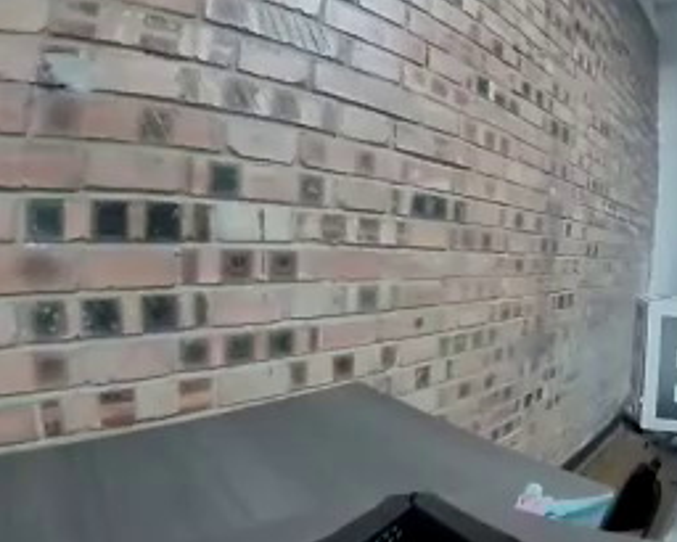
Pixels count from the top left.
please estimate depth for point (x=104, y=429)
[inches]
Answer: 19.4
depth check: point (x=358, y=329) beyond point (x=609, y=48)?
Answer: Nope.
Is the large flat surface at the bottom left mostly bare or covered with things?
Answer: mostly bare
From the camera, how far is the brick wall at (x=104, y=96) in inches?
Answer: 18.7
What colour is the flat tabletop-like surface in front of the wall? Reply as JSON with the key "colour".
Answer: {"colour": "dark grey"}
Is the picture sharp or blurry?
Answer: The picture is somewhat blurry, with fine details looking soft.
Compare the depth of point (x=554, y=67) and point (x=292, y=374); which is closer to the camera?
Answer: point (x=292, y=374)
